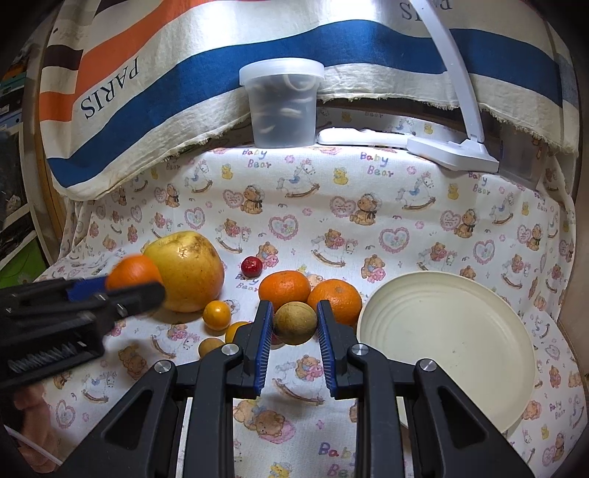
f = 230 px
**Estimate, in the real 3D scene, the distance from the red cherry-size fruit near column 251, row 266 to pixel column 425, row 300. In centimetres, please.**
They're about 20.5 cm apart.

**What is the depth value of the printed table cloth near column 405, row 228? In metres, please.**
0.237 m.

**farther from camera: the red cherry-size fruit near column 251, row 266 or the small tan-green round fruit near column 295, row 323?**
My answer is the red cherry-size fruit.

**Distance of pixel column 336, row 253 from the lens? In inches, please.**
Pixel column 336, row 253 sits about 10.6 in away.

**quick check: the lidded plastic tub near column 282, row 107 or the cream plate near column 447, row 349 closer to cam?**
That would be the cream plate.

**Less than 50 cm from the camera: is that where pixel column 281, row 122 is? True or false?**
True.

